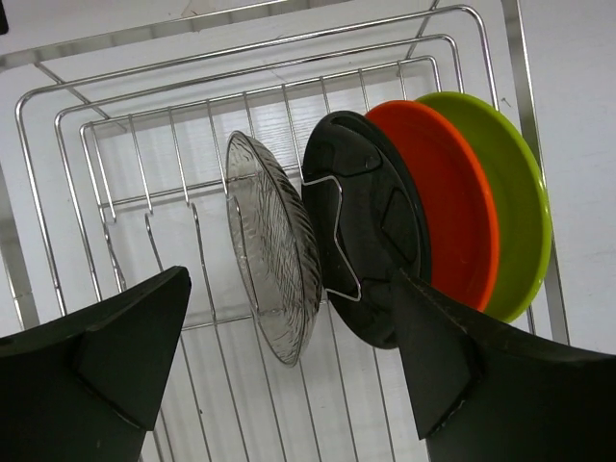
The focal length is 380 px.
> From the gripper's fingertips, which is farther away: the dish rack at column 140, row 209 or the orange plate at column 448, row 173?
dish rack
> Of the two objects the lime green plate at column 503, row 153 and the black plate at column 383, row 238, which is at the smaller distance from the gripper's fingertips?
black plate
